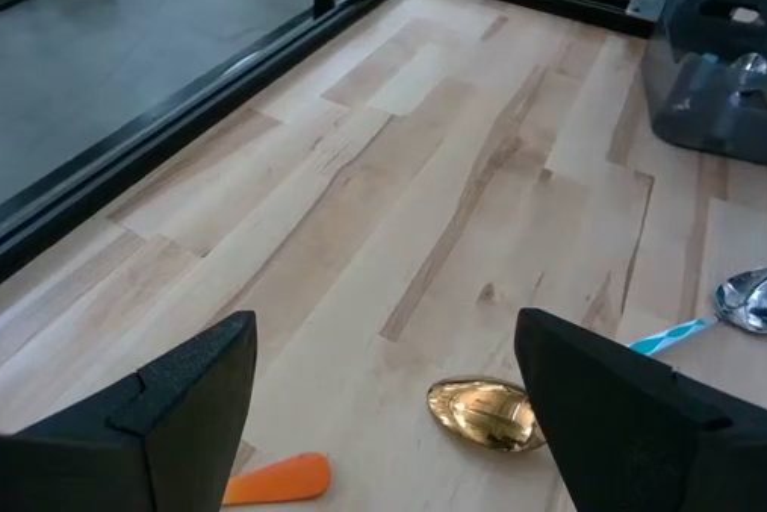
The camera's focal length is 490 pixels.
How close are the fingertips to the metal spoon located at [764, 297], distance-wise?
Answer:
33.7 centimetres
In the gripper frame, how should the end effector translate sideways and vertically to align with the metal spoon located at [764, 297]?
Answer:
right by 26.5 centimetres, down by 8.5 centimetres
